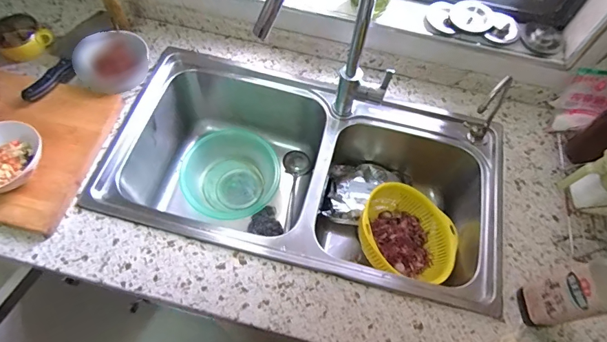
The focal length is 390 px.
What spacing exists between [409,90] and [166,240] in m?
0.582

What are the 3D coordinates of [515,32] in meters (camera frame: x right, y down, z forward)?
(0.424, -0.278, 0.783)

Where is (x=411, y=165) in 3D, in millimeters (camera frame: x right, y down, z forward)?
(275, -13, 992)

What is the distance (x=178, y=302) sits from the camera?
0.622 metres

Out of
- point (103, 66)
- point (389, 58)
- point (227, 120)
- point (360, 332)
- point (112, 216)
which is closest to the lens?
point (360, 332)

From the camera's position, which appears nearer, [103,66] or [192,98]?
[103,66]

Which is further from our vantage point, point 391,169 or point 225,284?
point 391,169

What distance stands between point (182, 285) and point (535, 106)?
79.9 cm

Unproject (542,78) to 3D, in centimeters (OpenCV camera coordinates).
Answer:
(48.9, -18.8, 79.9)

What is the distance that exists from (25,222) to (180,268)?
26.7 cm

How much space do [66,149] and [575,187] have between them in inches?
35.23

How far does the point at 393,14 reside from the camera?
0.802m

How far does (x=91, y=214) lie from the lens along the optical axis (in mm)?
679

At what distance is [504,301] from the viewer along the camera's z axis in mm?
648

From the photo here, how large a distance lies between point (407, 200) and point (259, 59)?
1.482 ft

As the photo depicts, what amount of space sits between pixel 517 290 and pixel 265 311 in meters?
0.419

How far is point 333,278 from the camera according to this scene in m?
0.653

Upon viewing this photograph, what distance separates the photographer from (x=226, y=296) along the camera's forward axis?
24.81 inches

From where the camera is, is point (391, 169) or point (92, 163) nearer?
point (92, 163)

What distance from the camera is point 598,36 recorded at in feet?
2.283

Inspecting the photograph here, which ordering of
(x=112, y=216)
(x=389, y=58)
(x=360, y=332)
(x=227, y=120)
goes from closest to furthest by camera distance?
1. (x=360, y=332)
2. (x=112, y=216)
3. (x=389, y=58)
4. (x=227, y=120)

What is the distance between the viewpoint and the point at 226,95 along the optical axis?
927mm

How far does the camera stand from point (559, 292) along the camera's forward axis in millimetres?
554
